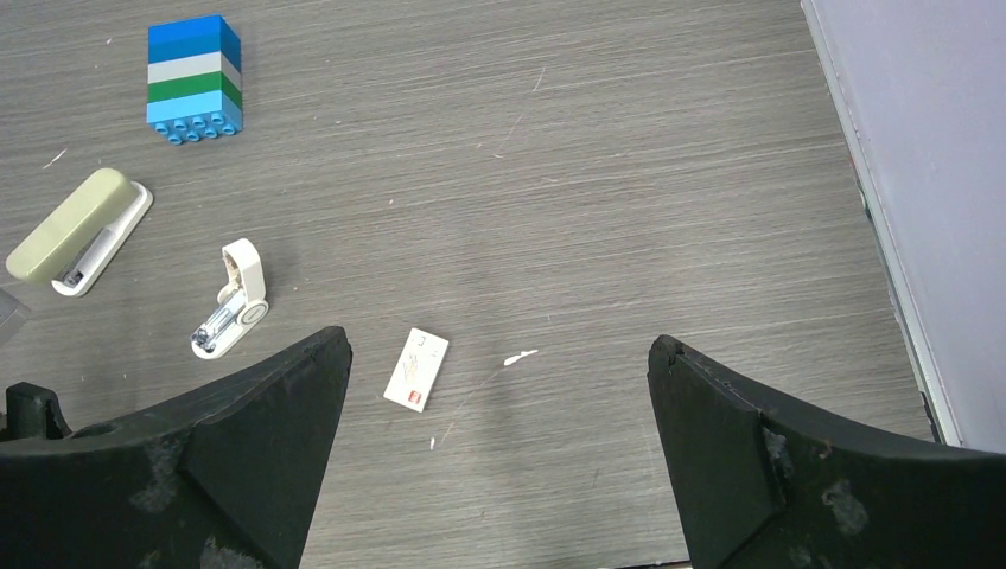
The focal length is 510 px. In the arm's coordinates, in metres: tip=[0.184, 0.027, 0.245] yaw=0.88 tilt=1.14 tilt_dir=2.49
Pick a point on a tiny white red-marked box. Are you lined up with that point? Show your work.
Tiny white red-marked box: pixel (424, 350)
Spot straight below the gripper: (525, 390)
Error right in the picture ≈ -0.073 m
Error up in the picture ≈ 0.028 m
Picture right, in the arm's axes = (cos(yaw), sin(yaw)) = (cos(0.88), sin(0.88)) = (0.637, 0.771)
Picture up, in the arm's axes = (-sin(yaw), cos(yaw)) = (-0.771, 0.637)
Move = error right × picture right + error up × picture up = -0.073 × (0.637, 0.771) + 0.028 × (-0.771, 0.637) = (-0.068, -0.038) m
New position = tip + move = (0.184, 0.027) + (-0.068, -0.038) = (0.116, -0.011) m
Distance to move = √((-0.068)² + (-0.038)²) = 0.078 m
Lined up (within 0.02 m)? 0.078 ≥ 0.02, so no
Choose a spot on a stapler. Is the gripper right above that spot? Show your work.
Stapler: pixel (71, 245)
Spot straight below the gripper: (525, 390)
Error right in the picture ≈ -0.343 m
Error up in the picture ≈ 0.102 m
Picture right, in the arm's axes = (cos(yaw), sin(yaw)) = (cos(0.88), sin(0.88)) = (0.637, 0.771)
Picture up, in the arm's axes = (-sin(yaw), cos(yaw)) = (-0.771, 0.637)
Move = error right × picture right + error up × picture up = -0.343 × (0.637, 0.771) + 0.102 × (-0.771, 0.637) = (-0.297, -0.199) m
New position = tip + move = (0.184, 0.027) + (-0.297, -0.199) = (-0.113, -0.172) m
Distance to move = √((-0.297)² + (-0.199)²) = 0.358 m
Lined up (within 0.02 m)? 0.358 ≥ 0.02, so no
